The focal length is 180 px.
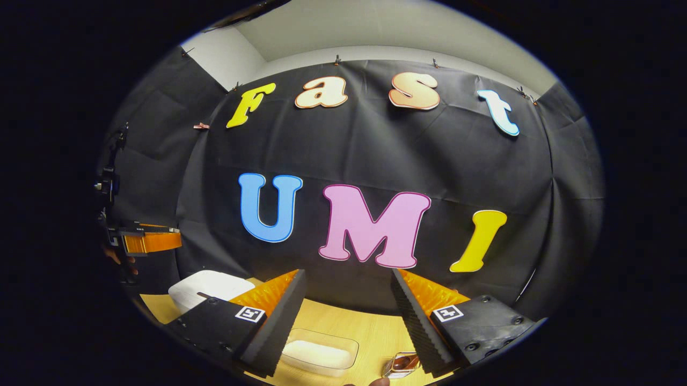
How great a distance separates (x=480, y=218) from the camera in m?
0.452

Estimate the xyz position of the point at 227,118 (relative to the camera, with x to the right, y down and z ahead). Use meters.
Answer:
(-0.652, -0.505, 0.691)

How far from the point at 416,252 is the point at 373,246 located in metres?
0.155

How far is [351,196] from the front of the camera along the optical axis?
55.1cm

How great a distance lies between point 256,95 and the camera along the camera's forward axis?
66.7cm

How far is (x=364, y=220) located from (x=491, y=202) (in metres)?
0.469

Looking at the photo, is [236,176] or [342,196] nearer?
[342,196]

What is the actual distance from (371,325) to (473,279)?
46.9 cm

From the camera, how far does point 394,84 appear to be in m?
0.548

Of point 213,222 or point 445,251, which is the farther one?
point 213,222

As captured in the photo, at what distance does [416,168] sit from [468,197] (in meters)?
0.213

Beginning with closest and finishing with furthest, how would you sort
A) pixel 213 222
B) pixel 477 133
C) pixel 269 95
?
1. pixel 477 133
2. pixel 269 95
3. pixel 213 222

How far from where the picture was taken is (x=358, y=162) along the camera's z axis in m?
0.552

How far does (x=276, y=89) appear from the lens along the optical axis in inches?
24.86

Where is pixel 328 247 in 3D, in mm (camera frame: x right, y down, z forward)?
(-57, 200, 585)

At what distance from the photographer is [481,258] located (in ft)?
1.507

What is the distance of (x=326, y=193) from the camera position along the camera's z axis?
57.0 cm
